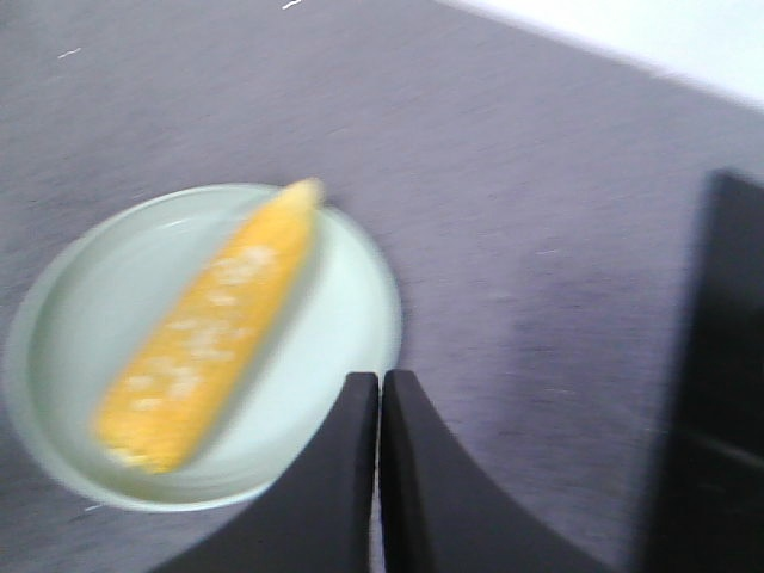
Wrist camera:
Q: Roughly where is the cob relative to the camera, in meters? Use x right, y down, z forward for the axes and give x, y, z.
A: (-0.099, 0.065, 0.259)
